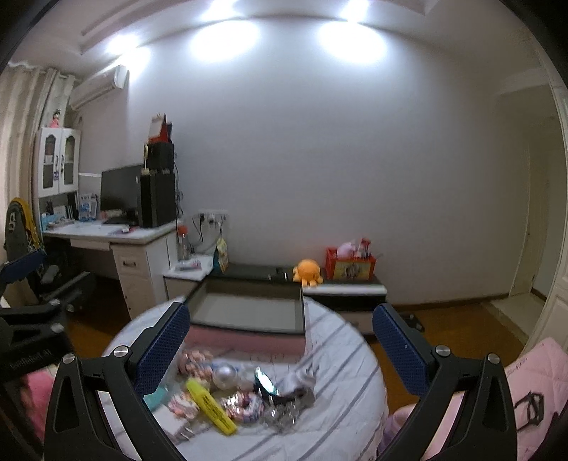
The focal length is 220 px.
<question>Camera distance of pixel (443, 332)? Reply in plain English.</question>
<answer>In this image, the depth of pixel (443, 332) is roughly 132.9 centimetres.</answer>
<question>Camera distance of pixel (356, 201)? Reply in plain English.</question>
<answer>In this image, the depth of pixel (356, 201) is roughly 149.4 centimetres.</answer>
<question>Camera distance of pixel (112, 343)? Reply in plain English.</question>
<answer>In this image, the depth of pixel (112, 343) is roughly 33.7 centimetres.</answer>
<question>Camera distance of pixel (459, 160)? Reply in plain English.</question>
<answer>In this image, the depth of pixel (459, 160) is roughly 132.6 centimetres.</answer>
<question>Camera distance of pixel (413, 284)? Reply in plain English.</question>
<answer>In this image, the depth of pixel (413, 284) is roughly 164.5 centimetres.</answer>
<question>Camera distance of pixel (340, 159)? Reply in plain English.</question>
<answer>In this image, the depth of pixel (340, 159) is roughly 142.3 centimetres.</answer>
